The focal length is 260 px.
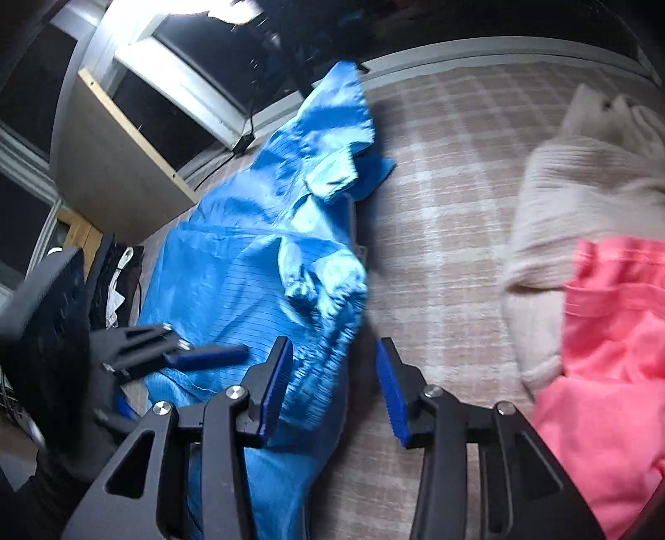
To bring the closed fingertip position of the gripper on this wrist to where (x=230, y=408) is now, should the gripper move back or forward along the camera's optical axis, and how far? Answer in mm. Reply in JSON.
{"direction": "back", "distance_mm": 61}

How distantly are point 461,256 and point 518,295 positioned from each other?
4.5 centimetres

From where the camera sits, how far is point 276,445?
122mm

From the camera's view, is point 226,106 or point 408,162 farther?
point 226,106

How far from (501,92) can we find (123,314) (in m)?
0.757

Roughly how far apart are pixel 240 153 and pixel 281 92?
0.135m

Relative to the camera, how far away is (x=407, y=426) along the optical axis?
0.067m

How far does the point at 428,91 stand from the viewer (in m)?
0.224

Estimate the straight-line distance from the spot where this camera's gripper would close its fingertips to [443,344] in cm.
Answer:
6.2

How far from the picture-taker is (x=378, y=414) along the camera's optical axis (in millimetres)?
141

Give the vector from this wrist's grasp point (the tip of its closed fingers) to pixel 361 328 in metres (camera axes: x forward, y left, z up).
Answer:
(0.040, -0.016, 0.003)

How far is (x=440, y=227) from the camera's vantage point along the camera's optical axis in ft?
0.538

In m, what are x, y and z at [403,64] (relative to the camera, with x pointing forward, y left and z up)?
(0.258, -0.095, 0.302)

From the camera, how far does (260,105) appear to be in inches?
15.03

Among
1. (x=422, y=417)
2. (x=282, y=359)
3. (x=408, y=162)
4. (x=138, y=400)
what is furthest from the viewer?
(x=138, y=400)

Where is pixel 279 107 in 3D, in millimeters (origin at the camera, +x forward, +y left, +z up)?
(373, 100, 301)

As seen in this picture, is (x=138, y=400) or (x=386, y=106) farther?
(x=138, y=400)

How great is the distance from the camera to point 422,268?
161 millimetres

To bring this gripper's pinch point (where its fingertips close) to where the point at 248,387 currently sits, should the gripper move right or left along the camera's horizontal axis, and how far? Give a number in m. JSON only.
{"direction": "left", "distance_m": 0.032}

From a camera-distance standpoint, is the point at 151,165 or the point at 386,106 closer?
the point at 386,106

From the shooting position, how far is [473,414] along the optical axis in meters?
0.068

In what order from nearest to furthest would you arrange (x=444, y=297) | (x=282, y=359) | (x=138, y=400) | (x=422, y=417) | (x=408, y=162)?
(x=422, y=417), (x=282, y=359), (x=444, y=297), (x=408, y=162), (x=138, y=400)

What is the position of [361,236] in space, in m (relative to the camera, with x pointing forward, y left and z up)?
(0.196, -0.020, 0.032)

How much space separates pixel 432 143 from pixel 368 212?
88 mm

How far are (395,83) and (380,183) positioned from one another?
0.189m

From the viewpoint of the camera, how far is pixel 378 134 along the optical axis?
0.232 metres

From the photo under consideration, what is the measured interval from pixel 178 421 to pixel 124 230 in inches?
29.69
